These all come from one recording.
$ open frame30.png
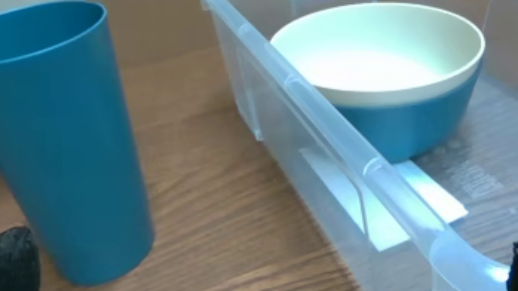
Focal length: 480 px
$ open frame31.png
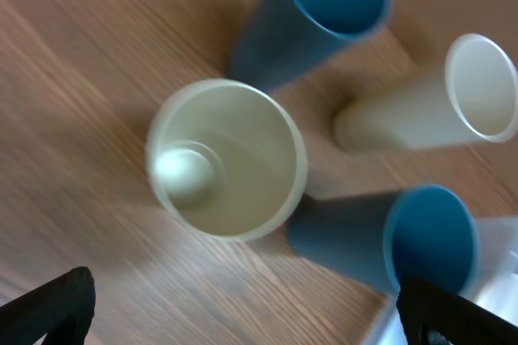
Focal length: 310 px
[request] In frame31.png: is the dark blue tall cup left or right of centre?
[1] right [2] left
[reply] 1
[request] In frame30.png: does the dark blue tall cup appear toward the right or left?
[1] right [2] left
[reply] 2
